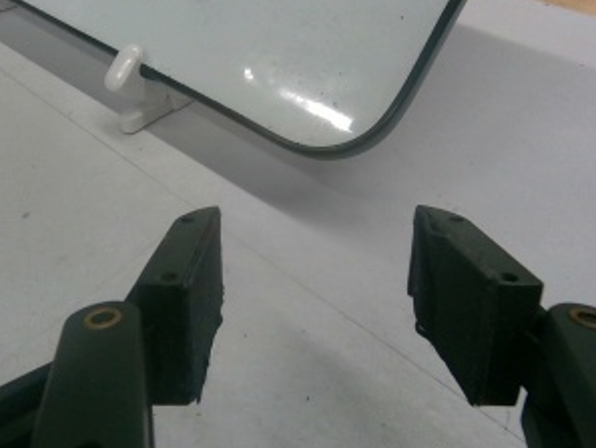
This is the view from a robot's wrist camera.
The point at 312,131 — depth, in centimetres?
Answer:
16
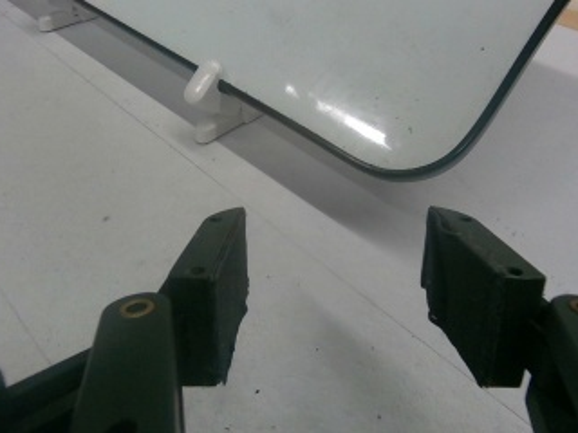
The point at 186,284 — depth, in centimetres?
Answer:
7
